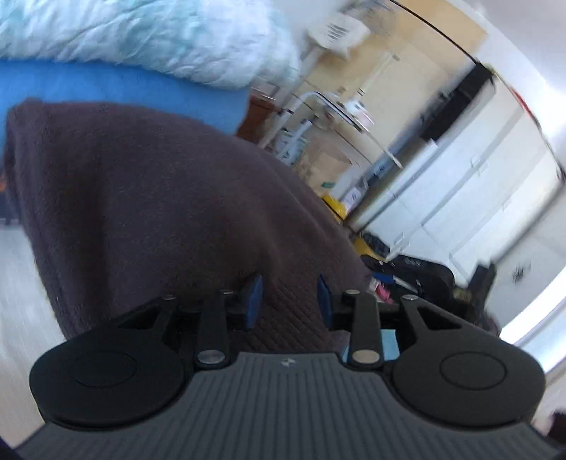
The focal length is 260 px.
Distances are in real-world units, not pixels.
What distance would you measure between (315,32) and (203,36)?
57.38 inches

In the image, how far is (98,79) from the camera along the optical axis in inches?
6.62

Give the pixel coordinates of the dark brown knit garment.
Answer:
[148,197]

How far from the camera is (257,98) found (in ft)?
3.008

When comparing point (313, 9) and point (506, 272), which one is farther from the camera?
point (506, 272)

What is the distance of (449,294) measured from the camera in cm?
24.3

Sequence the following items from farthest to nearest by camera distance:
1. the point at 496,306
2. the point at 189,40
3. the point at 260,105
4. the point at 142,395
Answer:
the point at 496,306, the point at 260,105, the point at 189,40, the point at 142,395

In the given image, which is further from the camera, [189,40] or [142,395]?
[189,40]

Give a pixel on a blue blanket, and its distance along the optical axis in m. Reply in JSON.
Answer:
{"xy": [105, 86], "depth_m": 0.179}

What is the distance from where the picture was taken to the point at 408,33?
1.365 metres

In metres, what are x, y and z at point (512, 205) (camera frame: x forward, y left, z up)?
(1.401, -1.608, 0.122)

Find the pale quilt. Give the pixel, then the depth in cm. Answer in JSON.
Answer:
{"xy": [148, 32], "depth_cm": 15.5}

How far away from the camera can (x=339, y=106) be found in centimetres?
102.9

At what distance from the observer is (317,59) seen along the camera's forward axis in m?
1.646

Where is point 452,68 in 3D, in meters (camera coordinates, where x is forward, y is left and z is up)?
(1.327, -1.122, 1.059)

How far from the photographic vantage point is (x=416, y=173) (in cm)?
156.2

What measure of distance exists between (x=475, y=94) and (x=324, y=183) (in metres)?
1.018

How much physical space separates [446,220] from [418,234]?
0.230 meters

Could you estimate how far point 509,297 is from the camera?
118.8cm

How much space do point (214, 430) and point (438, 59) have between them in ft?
6.708
